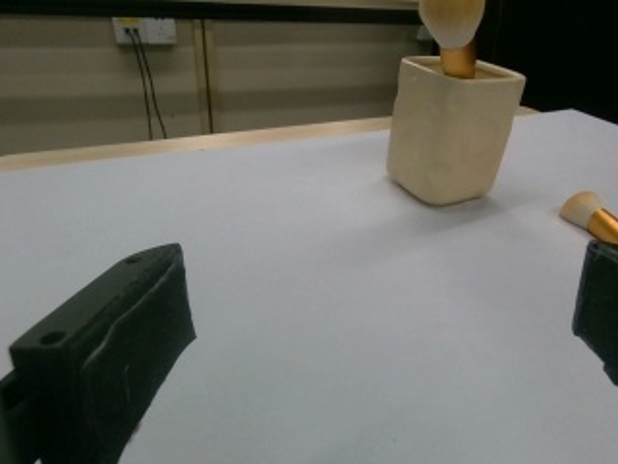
Quick one: pixel column 379, row 115 or pixel column 151, row 198, which is farther out from the camera? That's pixel column 379, row 115.
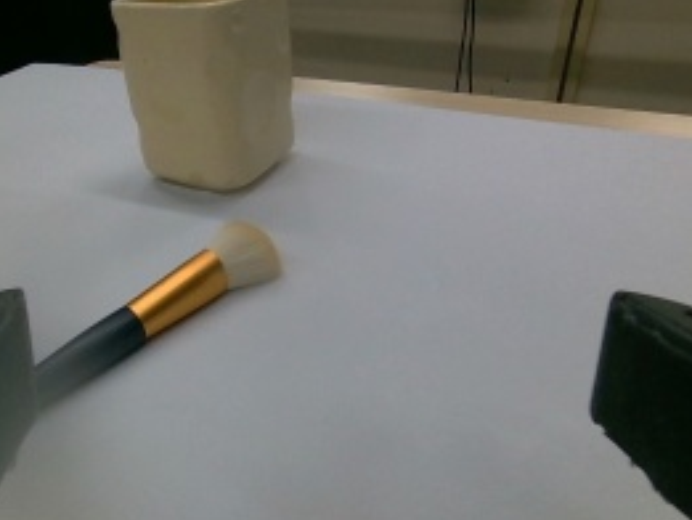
Quick one: pixel column 330, row 54 or pixel column 589, row 11, which is farther out from the camera? That's pixel column 330, row 54.
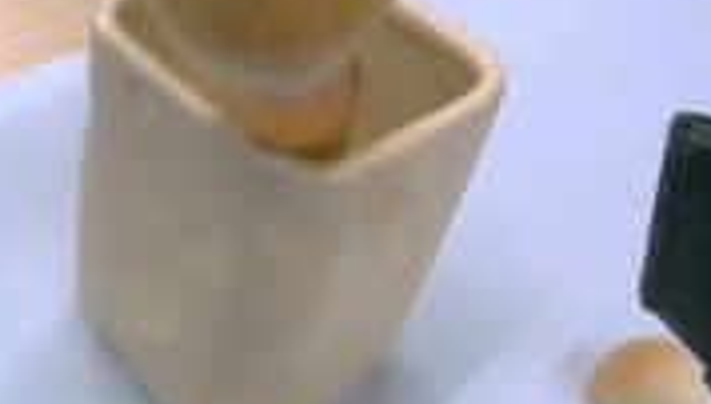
Quick one: pixel column 521, row 226 or pixel column 641, row 118, which is farther out from the camera? That's pixel column 641, row 118.
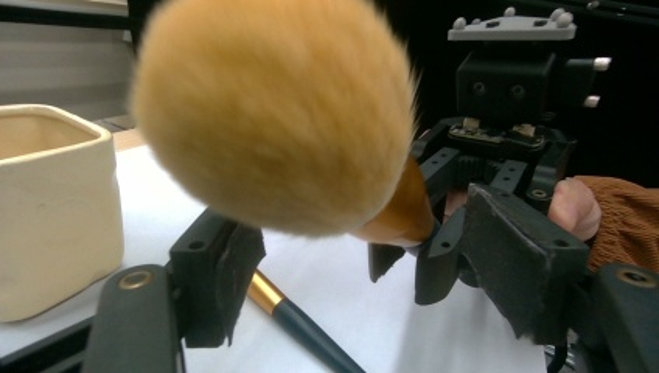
Quick one: pixel column 498, row 72 or pixel column 372, row 319, which is farther out from the camera? That's pixel column 372, row 319.
